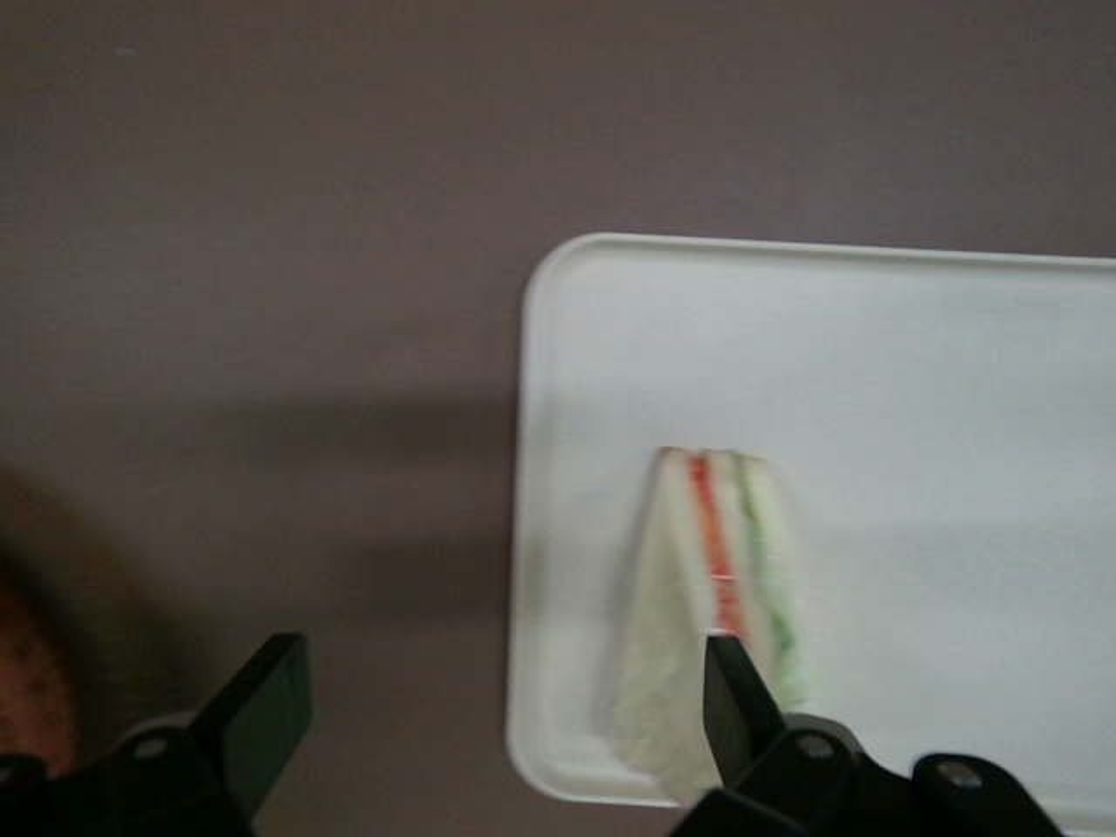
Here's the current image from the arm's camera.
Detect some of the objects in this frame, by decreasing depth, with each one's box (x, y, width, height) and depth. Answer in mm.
- brown round object: [0, 462, 204, 310], 335 mm
- white tray: [507, 235, 609, 599], 303 mm
- wrapped sandwich: [614, 448, 190, 356], 280 mm

